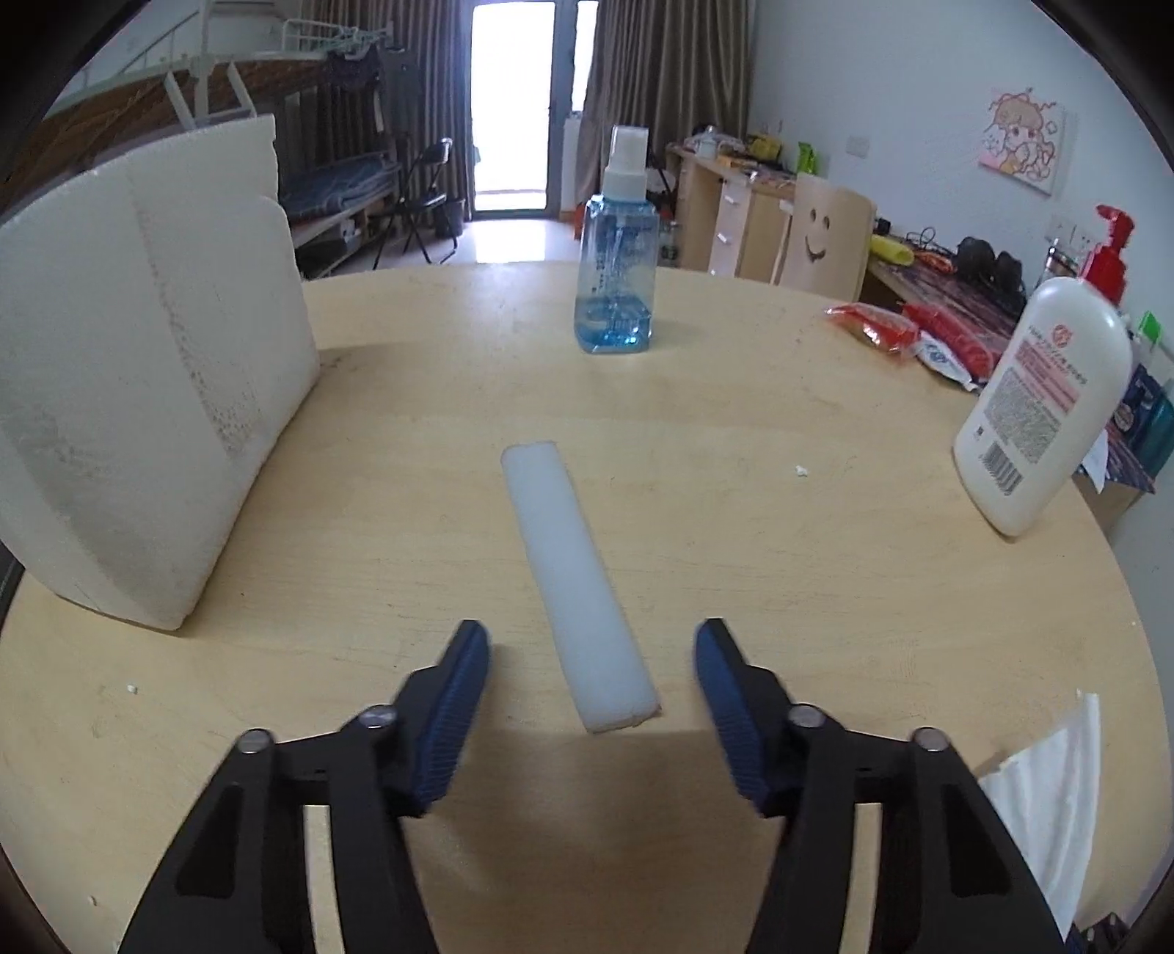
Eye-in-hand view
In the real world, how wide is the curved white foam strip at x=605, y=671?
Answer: 2.2 centimetres
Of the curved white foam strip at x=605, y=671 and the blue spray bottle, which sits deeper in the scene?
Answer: the blue spray bottle
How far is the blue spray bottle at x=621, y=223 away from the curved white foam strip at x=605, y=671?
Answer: 20.3 centimetres
